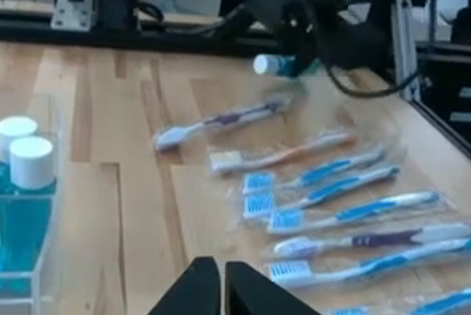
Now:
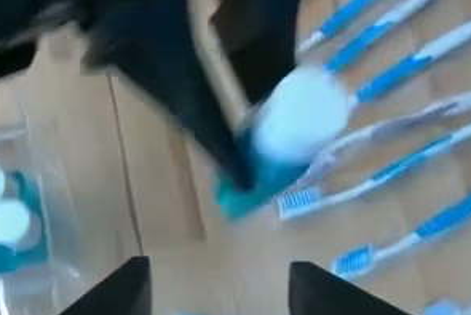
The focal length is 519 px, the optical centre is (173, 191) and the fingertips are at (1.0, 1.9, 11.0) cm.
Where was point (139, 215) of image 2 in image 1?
[127, 262]
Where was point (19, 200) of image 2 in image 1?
[46, 139]
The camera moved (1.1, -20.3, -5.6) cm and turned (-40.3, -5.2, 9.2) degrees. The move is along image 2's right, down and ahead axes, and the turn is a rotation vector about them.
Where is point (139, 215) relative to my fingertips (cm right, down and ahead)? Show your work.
In image 1: (127, 262)
Lens distortion: small
Corrected for the turn = (127, 262) rotated by (40.3, 5.2, -9.2) degrees = (152, -134)
Disparity in y = -134 − 215 = -349 px
Pixels from centre = -134 − 191 = -325 px
Depth = (focal length × move down − pixels from centre × move ahead) ÷ disparity = (519 × (-20.3) − (-325) × (-5.6)) ÷ (-349) = (-10535.7 − 1820) ÷ (-349) = -12355.7 ÷ (-349) = 35.4 cm
Right of the camera = (x − centre x) × depth ÷ focal length = (139 − 173) × 35.4 ÷ 519 = -2.3 cm
Down from the camera = (y − centre y) × depth ÷ focal length = (215 − 191) × 35.4 ÷ 519 = 1.6 cm
From the fingertips = (right, down, depth) − fingertips = (-2.3, 1.6, 35.4) − (1.0, 1.9, 11.0) = (-3.3, -0.3, 24.4) cm
Would the fingertips close on that exact spot? no
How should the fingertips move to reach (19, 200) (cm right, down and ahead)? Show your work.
In image 1: (46, 139)
Lens distortion: small
Corrected for the turn = (46, 139) rotated by (40.3, 5.2, -9.2) degrees = (10, -305)
Disparity in y = -305 − 200 = -505 px
Pixels from centre = -305 − 191 = -496 px
Depth = (focal length × move down − pixels from centre × move ahead) ÷ disparity = (519 × (-20.3) − (-496) × (-5.6)) ÷ (-505) = (-10535.7 − 2777.6) ÷ (-505) = -13313.3 ÷ (-505) = 26.4 cm
Right of the camera = (x − centre x) × depth ÷ focal length = (19 − 173) × 26.4 ÷ 519 = -7.8 cm
Down from the camera = (y − centre y) × depth ÷ focal length = (200 − 191) × 26.4 ÷ 519 = 0.5 cm
From the fingertips = (right, down, depth) − fingertips = (-7.8, 0.5, 26.4) − (1.0, 1.9, 11.0) = (-8.8, -1.4, 15.4) cm
Would the fingertips close on that exact spot? no
